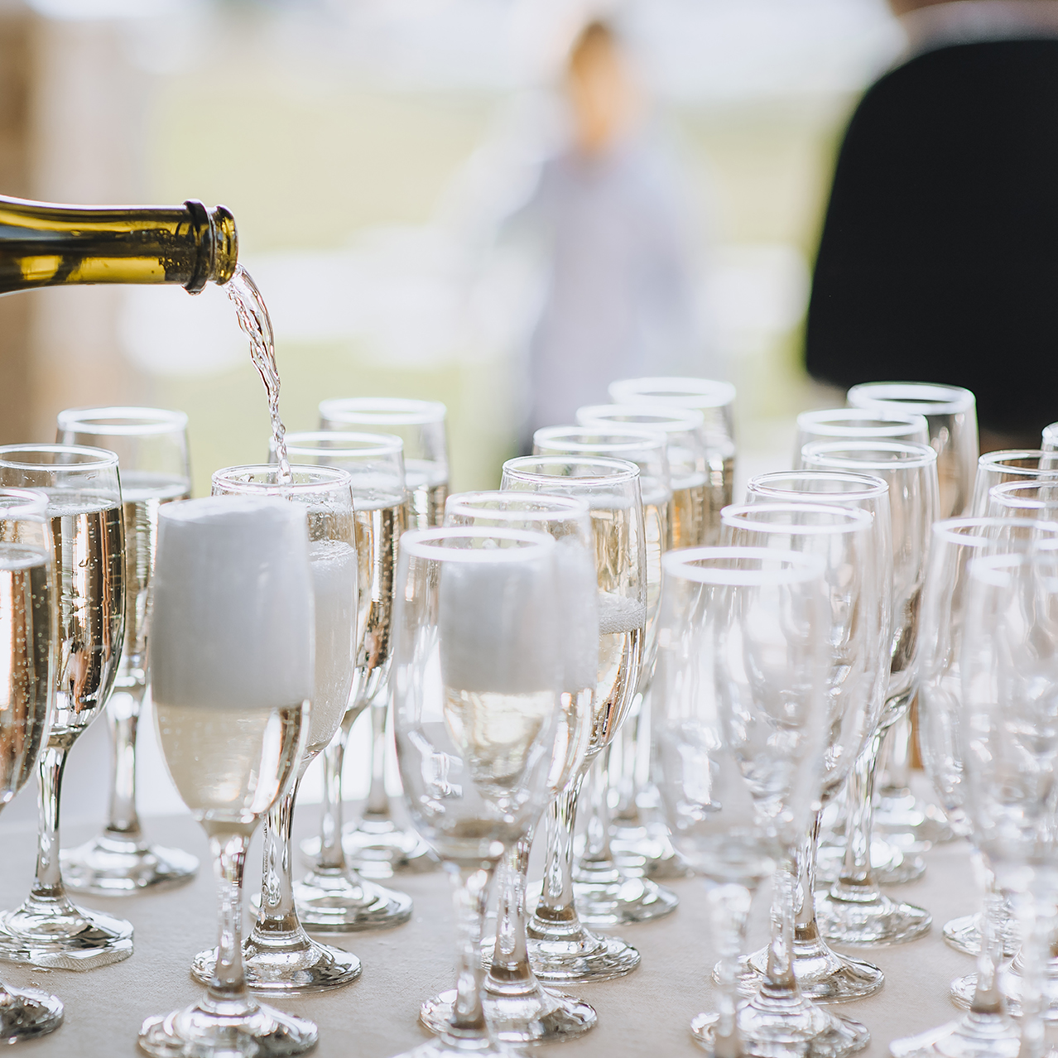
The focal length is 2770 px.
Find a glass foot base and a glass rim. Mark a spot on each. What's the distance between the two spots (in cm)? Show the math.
Glass foot base: pixel (518, 1016), depth ≈ 100.3 cm
Glass rim: pixel (473, 555), depth ≈ 92.8 cm
Difference across the image ≈ 16.9 cm
Depth difference = 100.3 - 92.8 = 7.5 cm
Distance = √(difference across the image² + depth difference²) = √(16.9² + 7.5²) = 18.5 cm
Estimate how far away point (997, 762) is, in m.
0.905
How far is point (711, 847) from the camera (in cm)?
90.1
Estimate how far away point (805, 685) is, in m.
0.898
